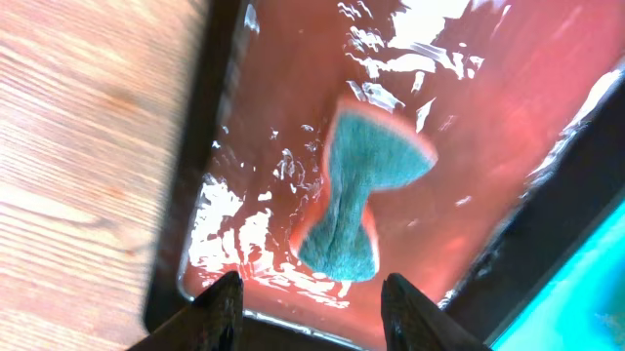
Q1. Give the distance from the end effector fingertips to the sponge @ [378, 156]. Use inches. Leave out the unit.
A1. 2.8

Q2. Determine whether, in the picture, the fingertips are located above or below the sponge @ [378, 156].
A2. below

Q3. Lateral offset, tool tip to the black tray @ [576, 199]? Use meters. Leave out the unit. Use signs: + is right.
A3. 0.130

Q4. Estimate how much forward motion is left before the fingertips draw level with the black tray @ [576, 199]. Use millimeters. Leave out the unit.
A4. 63

